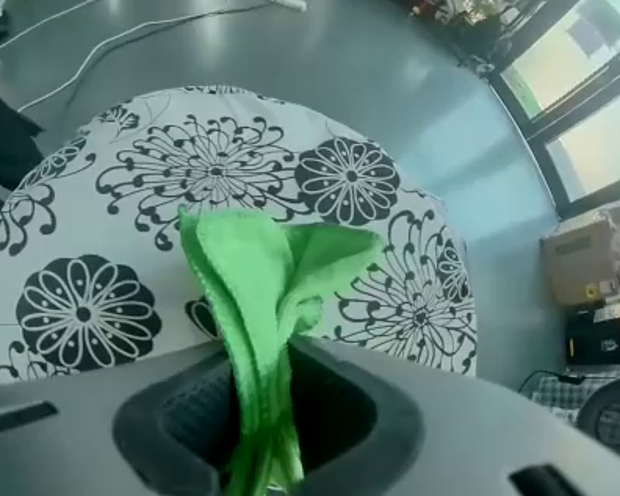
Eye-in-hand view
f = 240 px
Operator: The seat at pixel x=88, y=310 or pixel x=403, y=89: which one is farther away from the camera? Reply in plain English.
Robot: In terms of distance to the camera, between the seat at pixel x=88, y=310 and pixel x=403, y=89 the larger belongs to pixel x=403, y=89.
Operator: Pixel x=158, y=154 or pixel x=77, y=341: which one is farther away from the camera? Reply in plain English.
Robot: In terms of distance to the camera, between pixel x=158, y=154 and pixel x=77, y=341 the larger belongs to pixel x=158, y=154.
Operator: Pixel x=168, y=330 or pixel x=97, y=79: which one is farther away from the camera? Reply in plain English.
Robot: In terms of distance to the camera, between pixel x=168, y=330 and pixel x=97, y=79 the larger belongs to pixel x=97, y=79.
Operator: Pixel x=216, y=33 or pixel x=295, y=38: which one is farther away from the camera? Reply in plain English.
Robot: In terms of distance to the camera, between pixel x=216, y=33 and pixel x=295, y=38 the larger belongs to pixel x=295, y=38.
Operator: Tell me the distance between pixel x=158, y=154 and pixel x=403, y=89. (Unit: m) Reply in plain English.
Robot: Pixel x=158, y=154 and pixel x=403, y=89 sit about 1.350 meters from each other.
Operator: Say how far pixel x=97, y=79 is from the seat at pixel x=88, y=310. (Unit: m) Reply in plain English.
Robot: Measured point to point, pixel x=97, y=79 and the seat at pixel x=88, y=310 are 0.910 meters apart.
